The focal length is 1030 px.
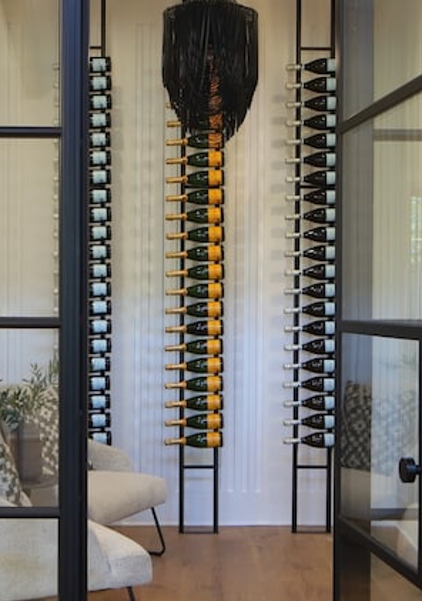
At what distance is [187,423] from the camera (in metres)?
5.50

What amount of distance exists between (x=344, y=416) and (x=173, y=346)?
9.52ft

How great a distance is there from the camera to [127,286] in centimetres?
587

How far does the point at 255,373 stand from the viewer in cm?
588

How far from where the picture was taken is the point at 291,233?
5.80 meters

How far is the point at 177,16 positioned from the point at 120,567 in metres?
2.34

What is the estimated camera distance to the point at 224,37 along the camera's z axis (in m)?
4.36

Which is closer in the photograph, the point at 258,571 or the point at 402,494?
the point at 402,494

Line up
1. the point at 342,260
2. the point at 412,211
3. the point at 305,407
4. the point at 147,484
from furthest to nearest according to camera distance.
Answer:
the point at 305,407 > the point at 147,484 > the point at 342,260 > the point at 412,211

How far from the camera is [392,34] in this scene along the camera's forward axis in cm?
257

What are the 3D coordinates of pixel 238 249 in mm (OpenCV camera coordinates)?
(159, -290, 5924)

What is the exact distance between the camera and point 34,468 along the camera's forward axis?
2948 mm

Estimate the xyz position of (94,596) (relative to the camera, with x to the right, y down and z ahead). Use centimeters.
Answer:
(-49, 126, 434)

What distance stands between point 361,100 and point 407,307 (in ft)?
2.18

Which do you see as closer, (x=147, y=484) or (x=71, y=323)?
(x=71, y=323)

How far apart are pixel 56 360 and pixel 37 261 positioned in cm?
28

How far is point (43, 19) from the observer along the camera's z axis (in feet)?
9.73

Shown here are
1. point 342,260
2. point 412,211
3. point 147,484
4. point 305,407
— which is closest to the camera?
point 412,211

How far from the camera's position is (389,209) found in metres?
2.59

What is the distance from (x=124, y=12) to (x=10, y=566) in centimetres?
381

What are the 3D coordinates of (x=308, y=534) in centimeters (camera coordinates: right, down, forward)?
(54, 129, 566)

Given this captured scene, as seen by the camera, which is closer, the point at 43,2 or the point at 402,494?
the point at 402,494

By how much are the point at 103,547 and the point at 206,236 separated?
8.24ft
